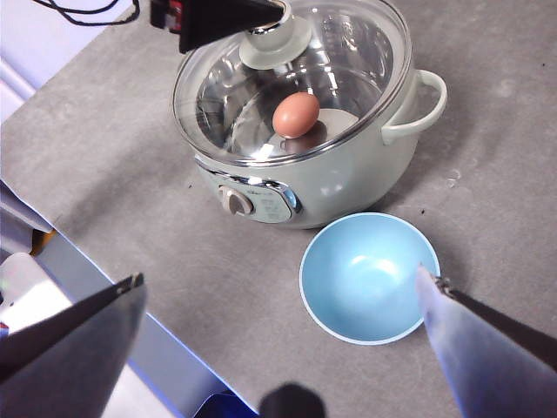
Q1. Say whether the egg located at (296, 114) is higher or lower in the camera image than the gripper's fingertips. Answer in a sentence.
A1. The egg located at (296, 114) is higher in the camera image.

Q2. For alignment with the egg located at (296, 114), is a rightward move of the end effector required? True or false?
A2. True.

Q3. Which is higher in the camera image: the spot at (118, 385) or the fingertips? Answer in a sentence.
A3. The fingertips are higher in the camera image.

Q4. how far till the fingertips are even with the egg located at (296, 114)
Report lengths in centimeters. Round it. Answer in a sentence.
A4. For the fingertips to be even with the egg located at (296, 114), the arm must advance 31 centimeters.

